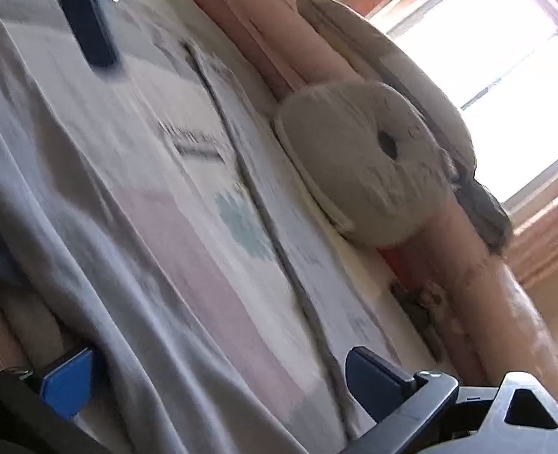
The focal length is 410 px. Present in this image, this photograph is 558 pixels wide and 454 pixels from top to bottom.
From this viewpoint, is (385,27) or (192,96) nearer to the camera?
(192,96)

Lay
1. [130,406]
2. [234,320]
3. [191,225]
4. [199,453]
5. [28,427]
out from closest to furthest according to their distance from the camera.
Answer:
1. [28,427]
2. [130,406]
3. [199,453]
4. [234,320]
5. [191,225]

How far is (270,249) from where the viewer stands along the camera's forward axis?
14.48 inches

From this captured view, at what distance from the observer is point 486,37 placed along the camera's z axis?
228.0 cm

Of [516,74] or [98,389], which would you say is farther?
[516,74]

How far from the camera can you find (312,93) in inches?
26.65

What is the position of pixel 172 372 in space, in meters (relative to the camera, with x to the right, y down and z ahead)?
(-0.047, 0.065, 0.171)

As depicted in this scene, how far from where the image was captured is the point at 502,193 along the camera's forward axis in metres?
2.352

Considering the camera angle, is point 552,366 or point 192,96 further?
point 552,366

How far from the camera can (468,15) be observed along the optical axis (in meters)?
2.304

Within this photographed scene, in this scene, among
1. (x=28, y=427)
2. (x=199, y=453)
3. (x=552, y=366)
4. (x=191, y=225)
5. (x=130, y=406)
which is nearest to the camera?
(x=28, y=427)

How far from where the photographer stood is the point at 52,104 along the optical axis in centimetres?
22.4

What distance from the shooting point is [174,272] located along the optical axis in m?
0.230

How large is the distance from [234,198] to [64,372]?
288 mm

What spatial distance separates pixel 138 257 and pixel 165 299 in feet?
0.084

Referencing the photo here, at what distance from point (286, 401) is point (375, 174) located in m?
0.461

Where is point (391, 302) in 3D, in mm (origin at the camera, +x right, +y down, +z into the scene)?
(177, 115, 618)

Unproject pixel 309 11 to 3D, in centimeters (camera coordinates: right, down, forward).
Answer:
(9.3, -55.8, 97.1)

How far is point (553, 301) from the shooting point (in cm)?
208.2

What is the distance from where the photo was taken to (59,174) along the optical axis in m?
0.190

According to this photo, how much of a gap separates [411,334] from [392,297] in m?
0.071

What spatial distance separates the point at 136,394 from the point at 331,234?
0.448 metres

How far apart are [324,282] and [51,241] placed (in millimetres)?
314
